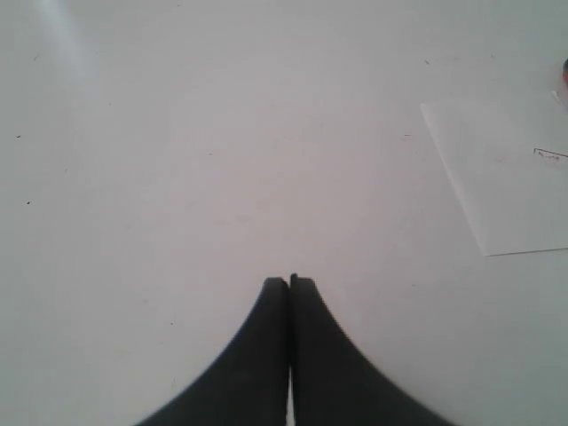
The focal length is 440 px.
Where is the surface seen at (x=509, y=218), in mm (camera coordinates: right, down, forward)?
(154, 17, 298)

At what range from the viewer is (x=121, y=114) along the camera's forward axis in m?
0.401

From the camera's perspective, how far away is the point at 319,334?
8.6 centimetres

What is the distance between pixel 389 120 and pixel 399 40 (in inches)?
5.52

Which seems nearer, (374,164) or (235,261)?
(235,261)

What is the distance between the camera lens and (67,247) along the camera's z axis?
0.299 metres

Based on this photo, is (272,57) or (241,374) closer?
(241,374)

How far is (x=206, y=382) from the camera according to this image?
0.070 metres

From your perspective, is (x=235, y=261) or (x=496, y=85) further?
(x=496, y=85)

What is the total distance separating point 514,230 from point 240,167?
200 mm

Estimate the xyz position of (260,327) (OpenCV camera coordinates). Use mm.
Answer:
(-4, 27, 89)

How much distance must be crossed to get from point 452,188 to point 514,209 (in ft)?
0.138

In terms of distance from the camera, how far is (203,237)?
0.299 meters

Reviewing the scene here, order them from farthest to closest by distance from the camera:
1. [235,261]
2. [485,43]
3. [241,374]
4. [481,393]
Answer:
[485,43] → [235,261] → [481,393] → [241,374]

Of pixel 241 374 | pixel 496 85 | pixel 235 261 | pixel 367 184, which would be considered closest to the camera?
pixel 241 374

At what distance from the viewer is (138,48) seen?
0.478 meters

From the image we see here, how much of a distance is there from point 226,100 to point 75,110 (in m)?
0.139

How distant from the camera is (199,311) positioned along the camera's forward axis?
25.9cm

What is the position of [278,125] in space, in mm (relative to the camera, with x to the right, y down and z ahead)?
(-4, -59, 381)

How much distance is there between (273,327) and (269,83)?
362 millimetres

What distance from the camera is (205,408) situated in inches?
2.47

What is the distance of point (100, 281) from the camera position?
0.277 metres

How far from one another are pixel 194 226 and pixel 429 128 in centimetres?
21.0
